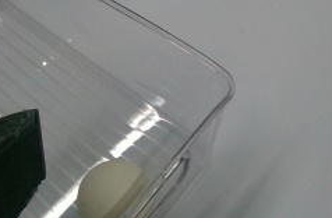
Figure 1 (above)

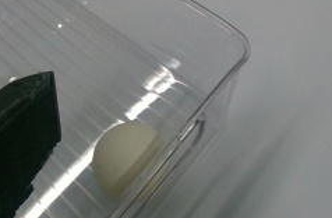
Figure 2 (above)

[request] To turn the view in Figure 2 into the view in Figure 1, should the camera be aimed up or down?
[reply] up
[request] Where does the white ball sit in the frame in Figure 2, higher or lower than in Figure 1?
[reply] higher
